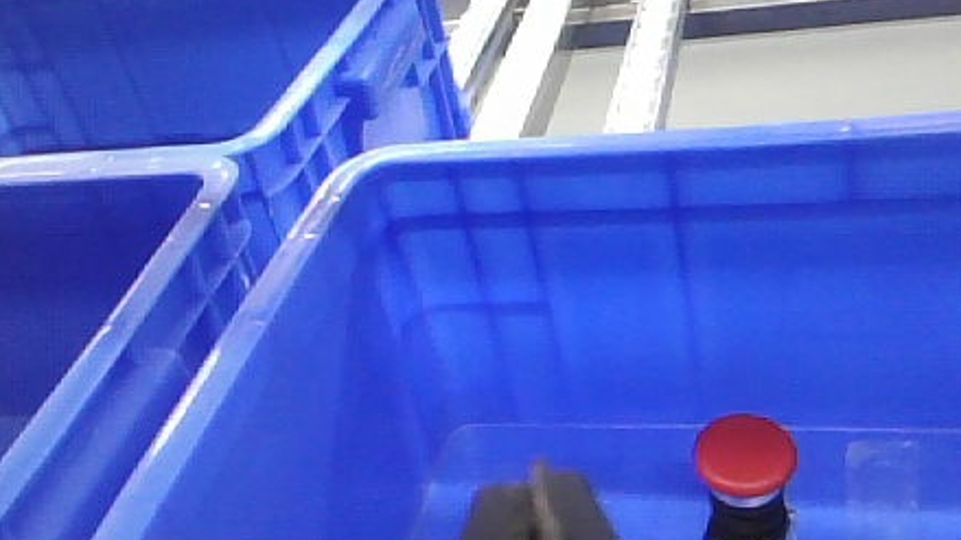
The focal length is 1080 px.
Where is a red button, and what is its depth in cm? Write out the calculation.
Pixel: (745, 453)
Opposite edges: (695, 455), (795, 455)
Span in the image = 795 − 695 = 100 px
Physical span ≈ 3.7 cm
Depth = focal length × physical span / span in the image = 1080 × 3.7 / 100 = 40.0 cm
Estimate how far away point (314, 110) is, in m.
0.555
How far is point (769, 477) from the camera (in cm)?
40.2
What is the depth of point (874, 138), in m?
0.414
